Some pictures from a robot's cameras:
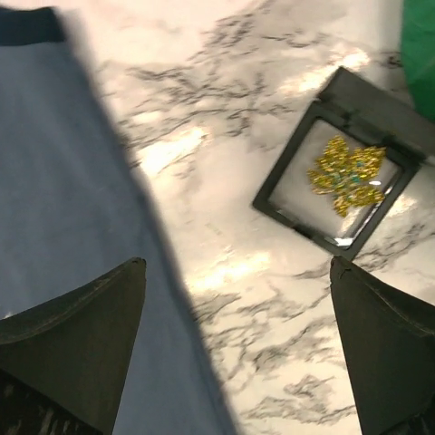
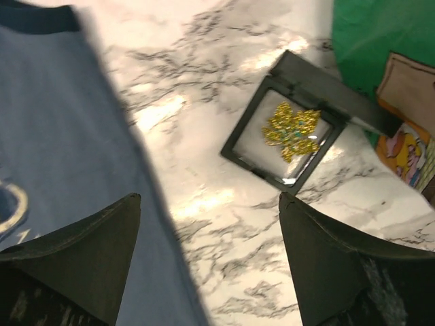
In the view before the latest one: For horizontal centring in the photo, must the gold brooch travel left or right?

left

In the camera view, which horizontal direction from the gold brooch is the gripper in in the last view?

left

